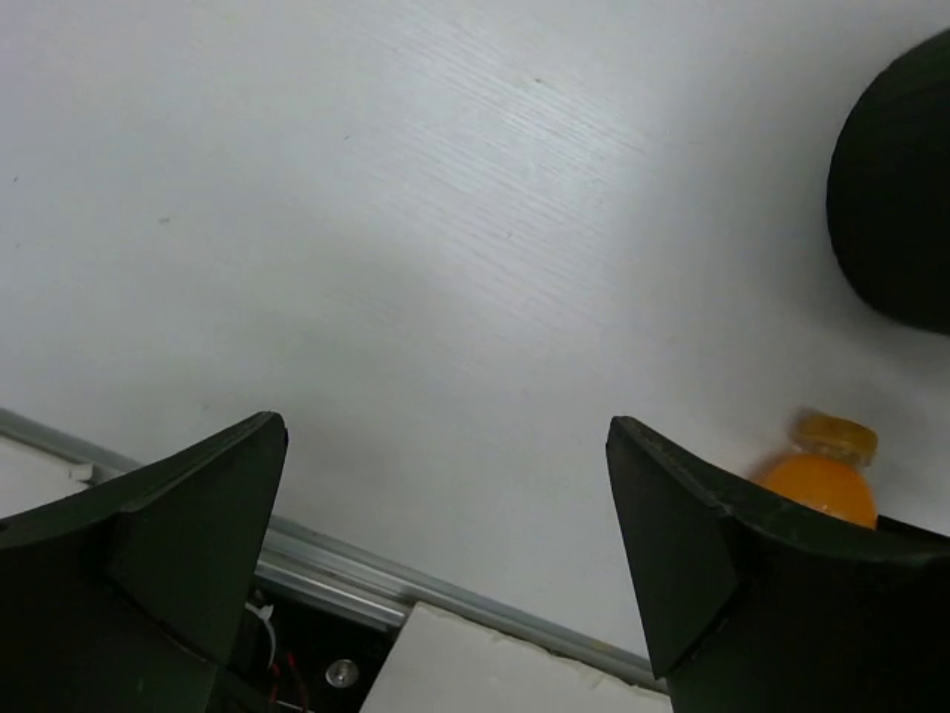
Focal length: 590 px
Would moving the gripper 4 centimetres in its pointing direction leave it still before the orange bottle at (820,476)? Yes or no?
yes
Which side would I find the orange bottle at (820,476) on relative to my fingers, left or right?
right
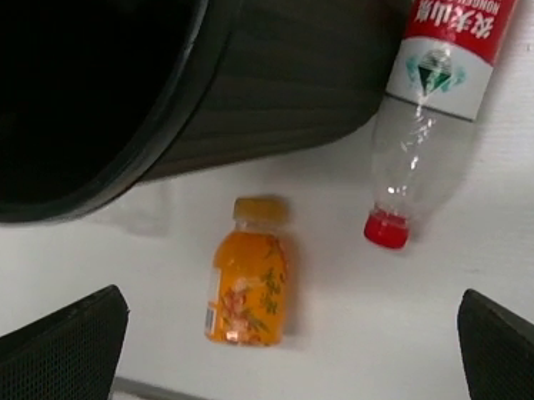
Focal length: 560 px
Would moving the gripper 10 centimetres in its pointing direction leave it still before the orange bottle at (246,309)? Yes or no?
yes
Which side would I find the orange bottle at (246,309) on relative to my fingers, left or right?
left
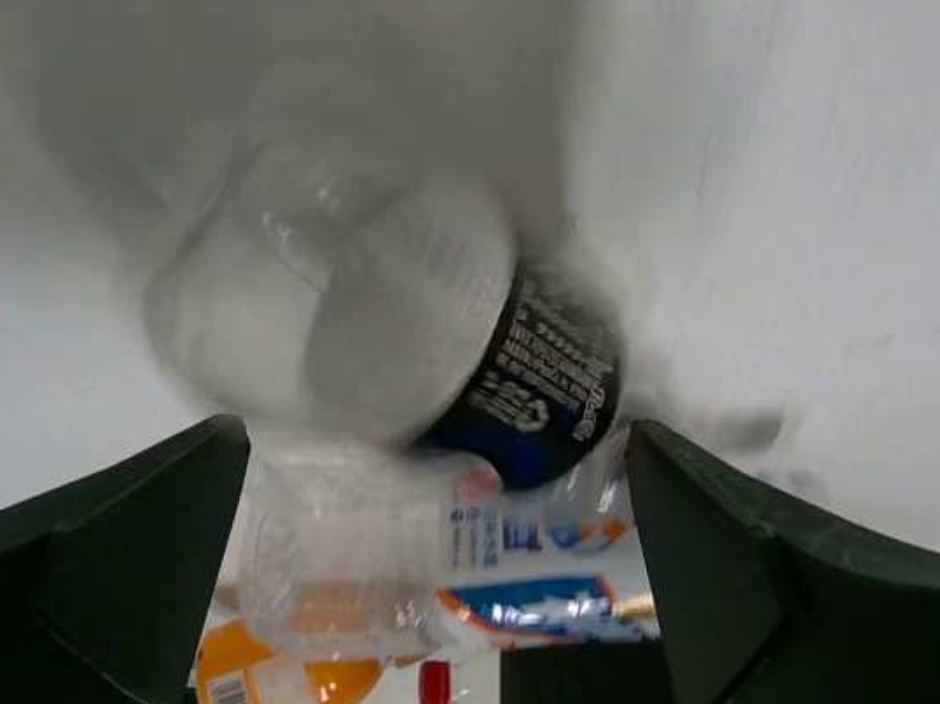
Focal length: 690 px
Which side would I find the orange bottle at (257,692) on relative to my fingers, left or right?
left
